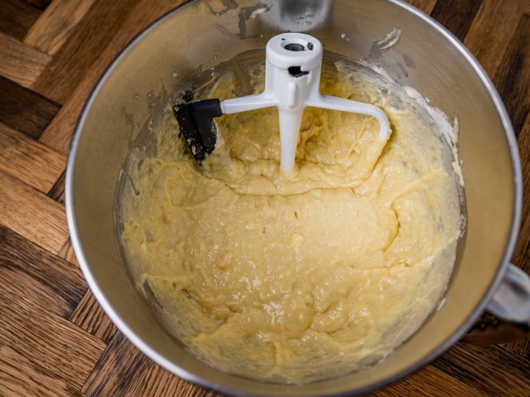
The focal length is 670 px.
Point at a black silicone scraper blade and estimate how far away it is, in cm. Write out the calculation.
Pixel: (198, 126)
Edge pixels: (198, 100), (200, 164)
Apparent span = √((200 - 198)² + (164 - 100)²) = 64 px
True span ≈ 3.4 cm
Depth = focal length × true span / apparent span = 670 × 3.4 / 64 = 35.6 cm
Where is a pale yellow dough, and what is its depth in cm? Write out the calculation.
Pixel: (295, 234)
Edge pixels: (132, 273), (458, 194)
Apparent span = √((458 - 132)² + (273 - 194)²) = 335 px
True span ≈ 17.8 cm
Depth = focal length × true span / apparent span = 670 × 17.8 / 335 = 35.6 cm
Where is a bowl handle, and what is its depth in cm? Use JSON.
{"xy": [509, 311], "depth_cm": 28.7}
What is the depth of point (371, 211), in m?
0.37
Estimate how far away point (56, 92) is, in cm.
44.5
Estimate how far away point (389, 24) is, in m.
0.34
